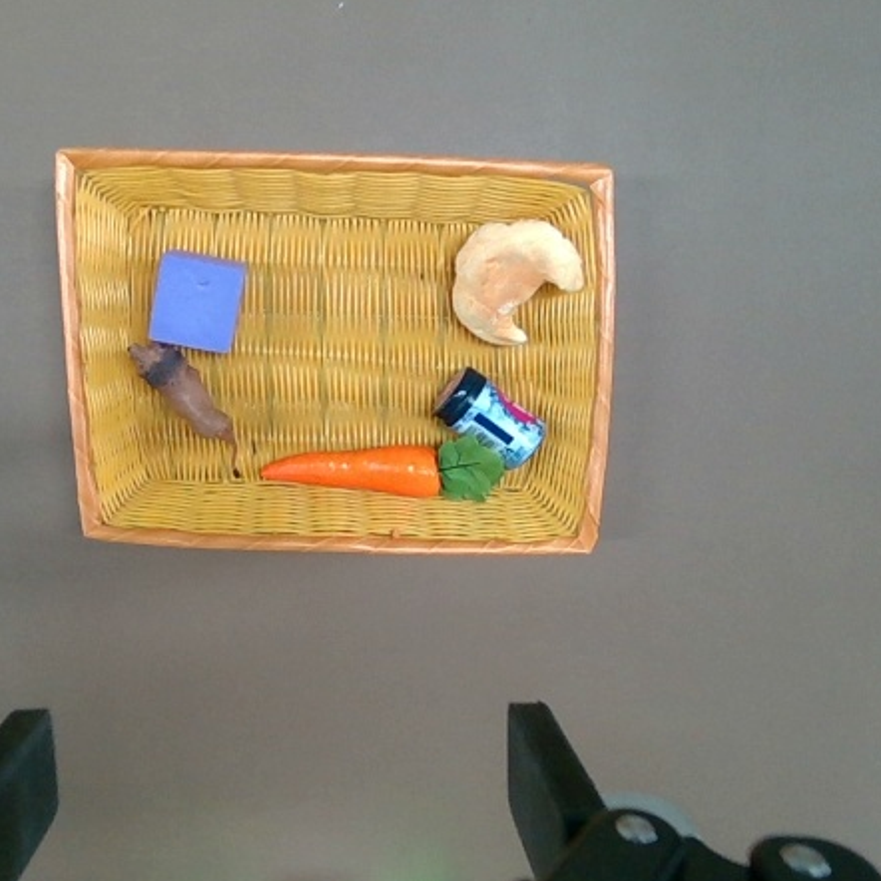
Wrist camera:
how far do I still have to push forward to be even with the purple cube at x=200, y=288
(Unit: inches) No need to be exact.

15 in

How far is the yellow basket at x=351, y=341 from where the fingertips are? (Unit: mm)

434 mm

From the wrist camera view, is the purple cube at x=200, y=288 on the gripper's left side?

Yes

